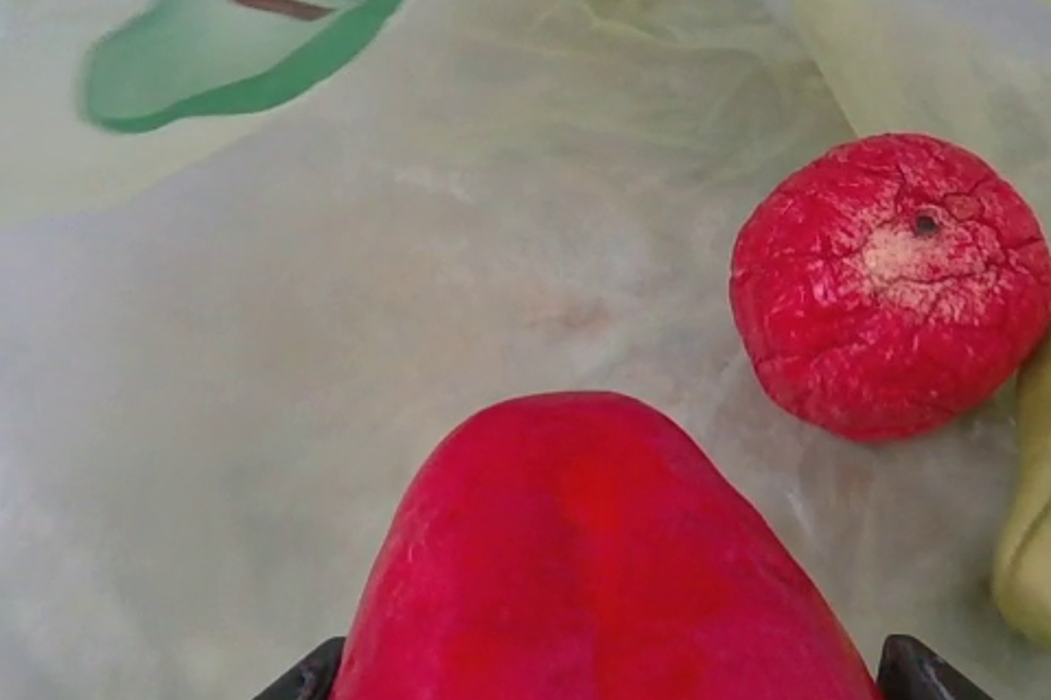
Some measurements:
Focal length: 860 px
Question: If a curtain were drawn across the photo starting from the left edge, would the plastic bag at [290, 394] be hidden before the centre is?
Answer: yes

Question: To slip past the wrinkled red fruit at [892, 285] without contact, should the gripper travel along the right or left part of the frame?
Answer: left

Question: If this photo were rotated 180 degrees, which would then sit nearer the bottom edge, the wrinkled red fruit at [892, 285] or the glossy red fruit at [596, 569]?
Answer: the wrinkled red fruit

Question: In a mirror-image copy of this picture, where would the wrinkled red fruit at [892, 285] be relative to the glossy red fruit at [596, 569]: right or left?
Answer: left

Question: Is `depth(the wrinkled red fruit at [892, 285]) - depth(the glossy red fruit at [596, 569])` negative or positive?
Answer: positive

